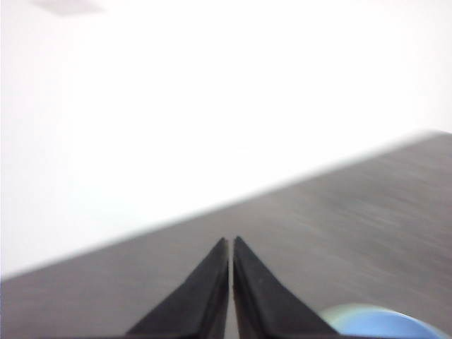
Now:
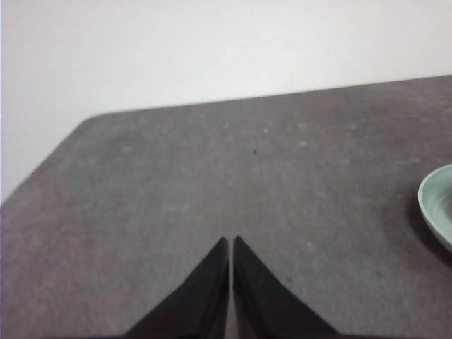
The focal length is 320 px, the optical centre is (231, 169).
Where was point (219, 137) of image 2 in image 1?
[114, 305]
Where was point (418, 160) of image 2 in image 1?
hidden
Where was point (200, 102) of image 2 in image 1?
[86, 249]
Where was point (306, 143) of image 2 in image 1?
hidden
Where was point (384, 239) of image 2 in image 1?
out of view
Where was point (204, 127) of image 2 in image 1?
[96, 291]
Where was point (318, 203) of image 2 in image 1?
out of view
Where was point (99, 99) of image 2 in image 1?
out of view
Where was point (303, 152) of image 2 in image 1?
hidden
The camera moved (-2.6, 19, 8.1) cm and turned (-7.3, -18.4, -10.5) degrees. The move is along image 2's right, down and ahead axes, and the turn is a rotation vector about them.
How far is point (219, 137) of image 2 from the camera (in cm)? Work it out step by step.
Match in image 1: (114, 305)
Lens distortion: small
With the camera's turn undone = (114, 305) rotated by (7.3, 18.4, 10.5) degrees = (207, 240)
Shift in y = 240 - 137 = 103 px
Pixels from centre = 240 - 169 = 71 px
Depth = (focal length * move down - pixels from centre * move ahead) / shift = (320 * 19 - 71 * 8.1) / 103 = (6080 - 575.1) / 103 = 5504.9 / 103 = 53.4 cm
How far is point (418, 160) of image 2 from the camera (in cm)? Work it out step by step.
Match in image 1: hidden, so can't triangulate
Estimated depth ≈ 41.7 cm
